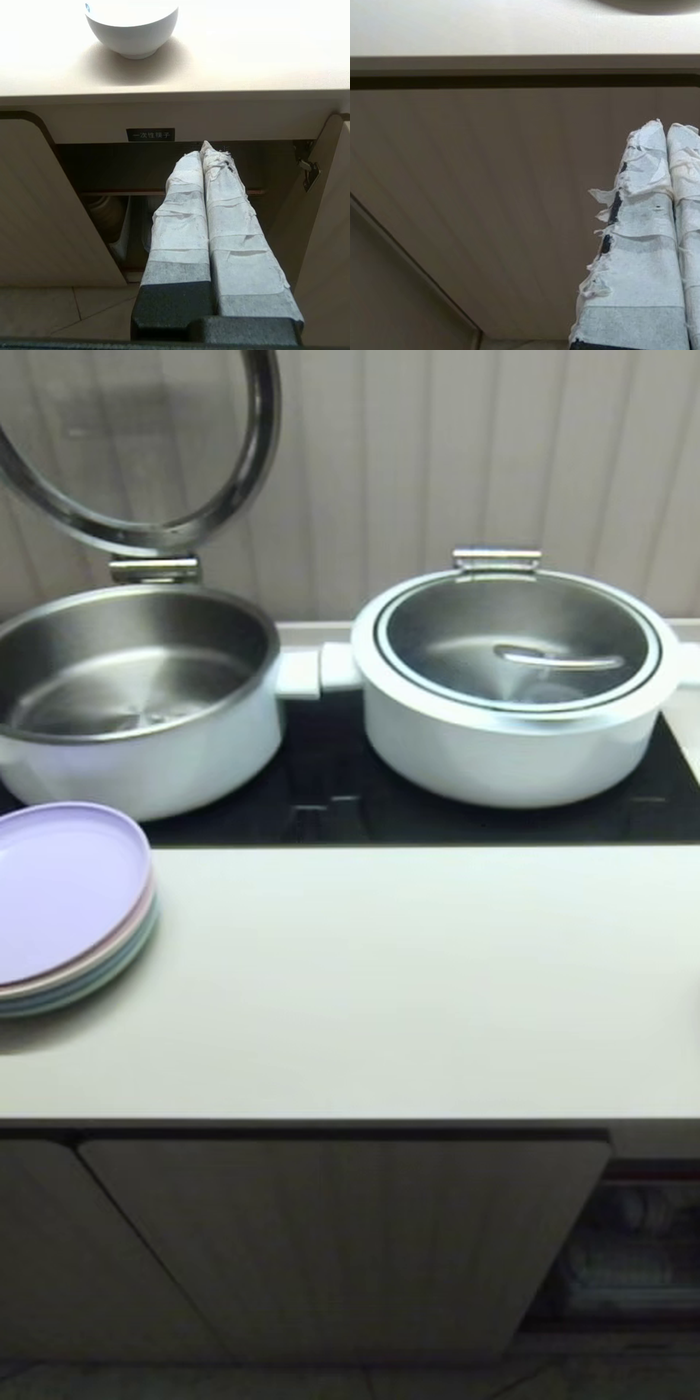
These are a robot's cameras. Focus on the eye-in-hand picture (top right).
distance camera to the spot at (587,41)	382 mm
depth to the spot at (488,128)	469 mm
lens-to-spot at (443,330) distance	1013 mm
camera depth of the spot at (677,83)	385 mm
